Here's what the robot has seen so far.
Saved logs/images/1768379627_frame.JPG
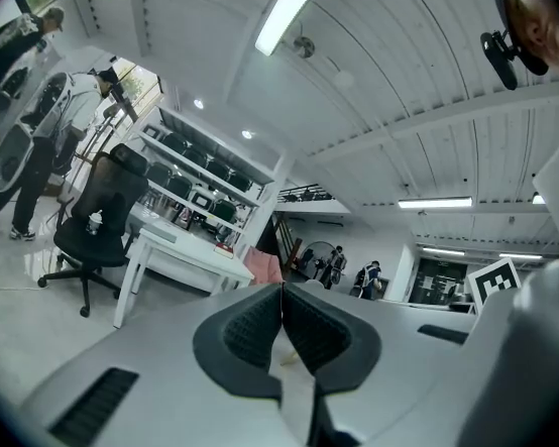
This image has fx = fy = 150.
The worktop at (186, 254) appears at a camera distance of 96 cm.
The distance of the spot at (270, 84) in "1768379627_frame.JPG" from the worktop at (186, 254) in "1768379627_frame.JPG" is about 261 cm.
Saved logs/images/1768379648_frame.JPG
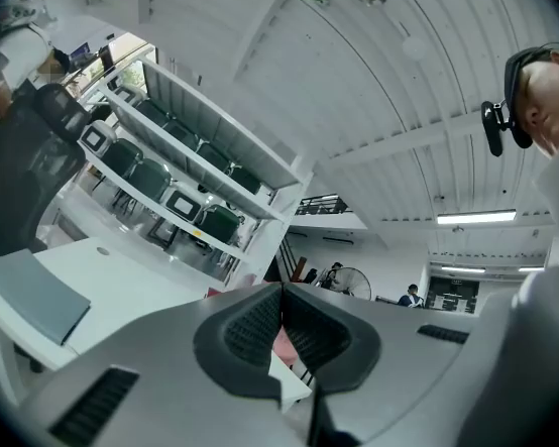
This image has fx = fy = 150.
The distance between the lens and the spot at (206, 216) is 122 cm.
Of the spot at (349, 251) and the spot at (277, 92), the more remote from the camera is the spot at (349, 251).
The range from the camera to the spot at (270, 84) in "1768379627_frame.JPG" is 184 cm.
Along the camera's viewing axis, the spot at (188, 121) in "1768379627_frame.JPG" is 164 cm out.
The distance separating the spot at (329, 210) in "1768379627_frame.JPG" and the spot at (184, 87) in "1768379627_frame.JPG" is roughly 576 cm.
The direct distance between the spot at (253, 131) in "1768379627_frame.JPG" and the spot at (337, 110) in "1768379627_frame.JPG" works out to 162 cm.
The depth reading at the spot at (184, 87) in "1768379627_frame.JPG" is 201 cm.
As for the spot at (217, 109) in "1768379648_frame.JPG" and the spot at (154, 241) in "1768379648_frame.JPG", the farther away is the spot at (154, 241) in "1768379648_frame.JPG".
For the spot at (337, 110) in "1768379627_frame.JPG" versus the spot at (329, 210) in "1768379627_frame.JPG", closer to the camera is the spot at (337, 110) in "1768379627_frame.JPG".
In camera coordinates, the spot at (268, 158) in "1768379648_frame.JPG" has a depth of 146 cm.
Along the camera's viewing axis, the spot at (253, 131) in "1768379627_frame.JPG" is 268 cm out.
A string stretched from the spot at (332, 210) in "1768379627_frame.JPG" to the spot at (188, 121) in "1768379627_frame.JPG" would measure 526 cm.
